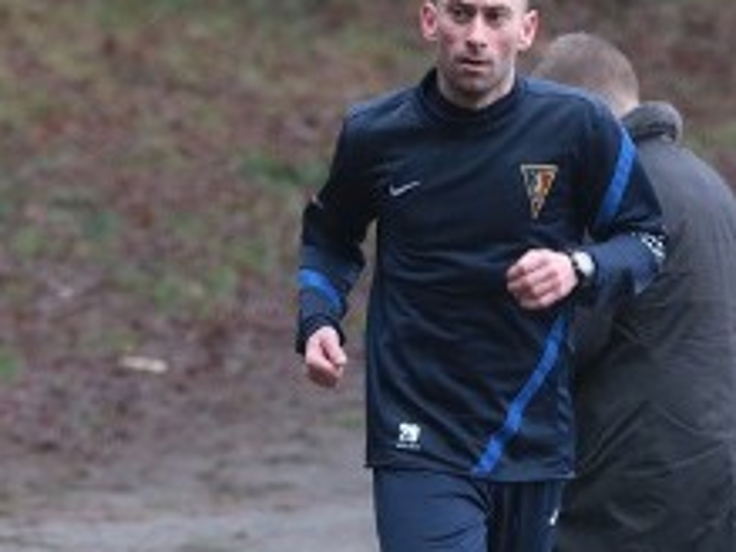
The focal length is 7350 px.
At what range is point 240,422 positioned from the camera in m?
36.0

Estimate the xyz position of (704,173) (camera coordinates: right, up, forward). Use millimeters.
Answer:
(826, 252, 18108)

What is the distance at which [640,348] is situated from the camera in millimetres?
17768

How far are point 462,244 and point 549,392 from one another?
1.37ft

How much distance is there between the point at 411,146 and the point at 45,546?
14153 mm

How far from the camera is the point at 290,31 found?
53.0 meters

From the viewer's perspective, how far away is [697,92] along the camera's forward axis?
2071 inches

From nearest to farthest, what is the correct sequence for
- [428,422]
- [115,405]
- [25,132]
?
[428,422] < [115,405] < [25,132]

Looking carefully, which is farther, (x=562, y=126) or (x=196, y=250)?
(x=196, y=250)

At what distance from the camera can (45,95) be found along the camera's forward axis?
4762 centimetres

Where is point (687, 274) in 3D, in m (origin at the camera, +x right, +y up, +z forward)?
(0.77, 0.00, 17.76)

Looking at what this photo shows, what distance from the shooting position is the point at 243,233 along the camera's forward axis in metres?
43.2

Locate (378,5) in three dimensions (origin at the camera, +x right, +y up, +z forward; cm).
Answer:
(8, 204, 5543)

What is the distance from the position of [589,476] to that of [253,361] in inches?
820

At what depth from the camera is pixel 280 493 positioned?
106 feet

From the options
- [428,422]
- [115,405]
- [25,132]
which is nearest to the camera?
[428,422]

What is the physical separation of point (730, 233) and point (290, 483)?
1495 centimetres

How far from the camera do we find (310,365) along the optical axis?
15.9 metres

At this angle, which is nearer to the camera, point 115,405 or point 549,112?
point 549,112

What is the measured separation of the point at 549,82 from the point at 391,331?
0.97 meters

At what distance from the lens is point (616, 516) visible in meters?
17.7

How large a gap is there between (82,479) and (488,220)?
17.6 metres
